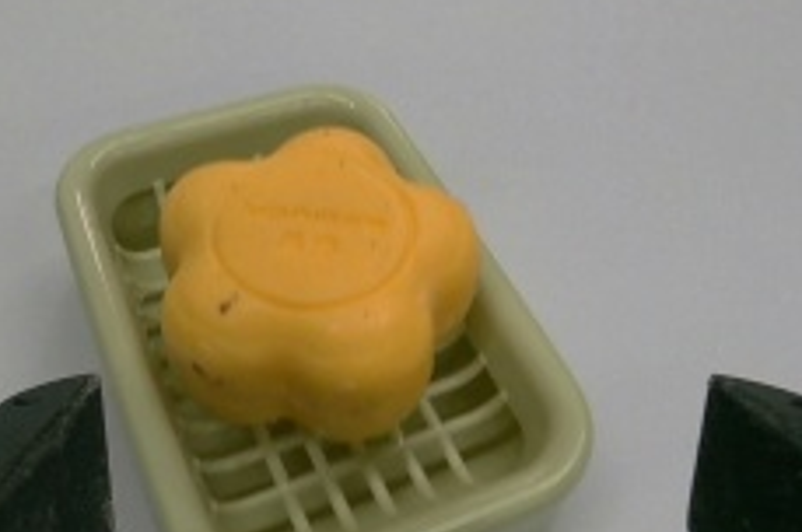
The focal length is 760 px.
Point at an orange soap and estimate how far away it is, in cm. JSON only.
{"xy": [320, 278], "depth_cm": 13.7}
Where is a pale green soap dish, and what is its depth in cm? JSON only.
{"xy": [530, 470], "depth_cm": 14.2}
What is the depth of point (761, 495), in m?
0.084
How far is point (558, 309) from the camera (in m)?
0.202
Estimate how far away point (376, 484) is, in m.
0.154
